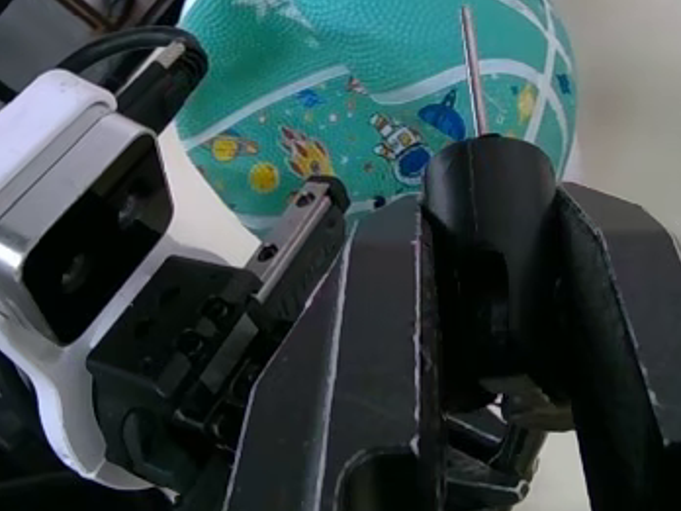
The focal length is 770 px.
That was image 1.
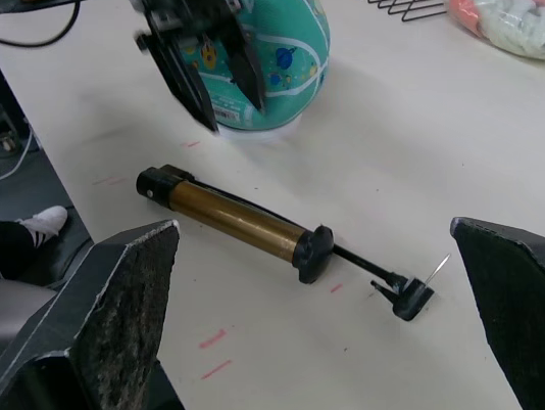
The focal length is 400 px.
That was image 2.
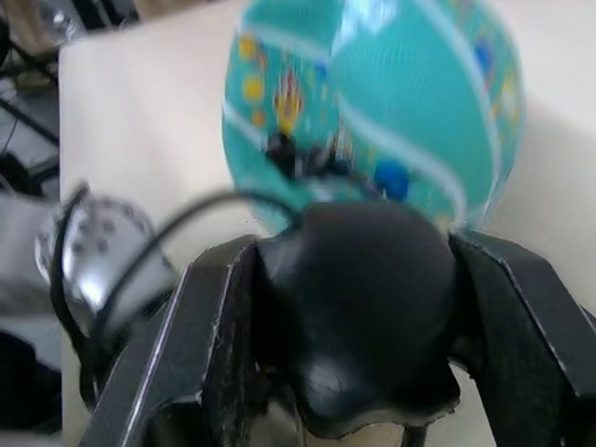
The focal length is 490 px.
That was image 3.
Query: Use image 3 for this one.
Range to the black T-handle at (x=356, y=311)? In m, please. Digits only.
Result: 0.08
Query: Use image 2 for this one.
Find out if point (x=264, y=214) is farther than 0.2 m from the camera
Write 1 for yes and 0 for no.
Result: 1
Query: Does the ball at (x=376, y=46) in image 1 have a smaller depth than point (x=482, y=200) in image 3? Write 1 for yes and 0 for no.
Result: 0
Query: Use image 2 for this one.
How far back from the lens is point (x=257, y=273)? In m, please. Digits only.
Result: 0.32
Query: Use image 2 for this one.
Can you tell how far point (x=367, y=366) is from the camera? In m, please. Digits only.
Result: 0.26
